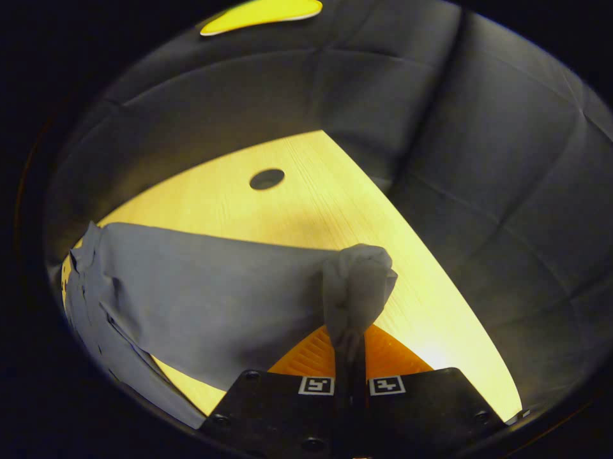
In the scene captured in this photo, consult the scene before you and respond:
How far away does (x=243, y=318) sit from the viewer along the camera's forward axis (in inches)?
6.24

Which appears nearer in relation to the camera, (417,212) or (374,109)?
(374,109)

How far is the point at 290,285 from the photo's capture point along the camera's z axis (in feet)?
0.56

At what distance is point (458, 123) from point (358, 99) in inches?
9.36

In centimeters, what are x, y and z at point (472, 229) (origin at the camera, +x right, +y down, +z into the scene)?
(44.6, -0.4, 42.3)

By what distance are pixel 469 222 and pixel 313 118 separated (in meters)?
0.49

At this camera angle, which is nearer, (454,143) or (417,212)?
(454,143)

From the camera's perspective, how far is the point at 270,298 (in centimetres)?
16.6

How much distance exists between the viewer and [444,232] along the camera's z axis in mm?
506

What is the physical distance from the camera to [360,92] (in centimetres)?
30.4

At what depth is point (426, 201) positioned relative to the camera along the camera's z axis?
1.661 feet

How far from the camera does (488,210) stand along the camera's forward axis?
35.8 cm

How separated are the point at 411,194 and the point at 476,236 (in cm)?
24.1

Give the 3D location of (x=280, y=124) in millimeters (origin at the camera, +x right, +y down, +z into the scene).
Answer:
(-59, -228, 348)

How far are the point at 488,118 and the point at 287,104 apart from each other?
0.42m

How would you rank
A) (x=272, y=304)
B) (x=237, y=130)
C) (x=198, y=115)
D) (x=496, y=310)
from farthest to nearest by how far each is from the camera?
1. (x=496, y=310)
2. (x=237, y=130)
3. (x=198, y=115)
4. (x=272, y=304)

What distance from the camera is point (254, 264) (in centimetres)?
19.0
